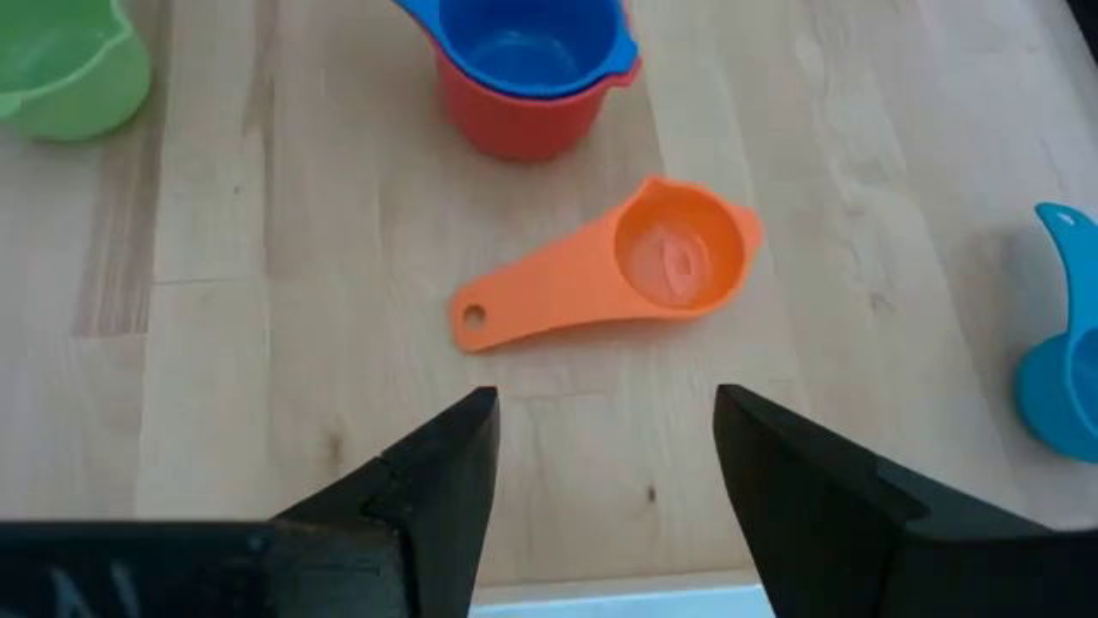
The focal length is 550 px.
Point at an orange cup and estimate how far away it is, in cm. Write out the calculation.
Pixel: (620, 273)
Edges: (473, 280), (760, 233)
Apparent span = √((760 − 473)² + (280 − 233)²) = 291 px
Physical span ≈ 12.4 cm
Depth = focal length × physical span / apparent span = 550 × 12.4 / 291 = 23.4 cm
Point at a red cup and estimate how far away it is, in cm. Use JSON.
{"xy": [522, 129], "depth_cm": 23.8}
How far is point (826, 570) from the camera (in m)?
0.070
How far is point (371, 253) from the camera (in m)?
0.246
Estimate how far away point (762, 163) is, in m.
0.288
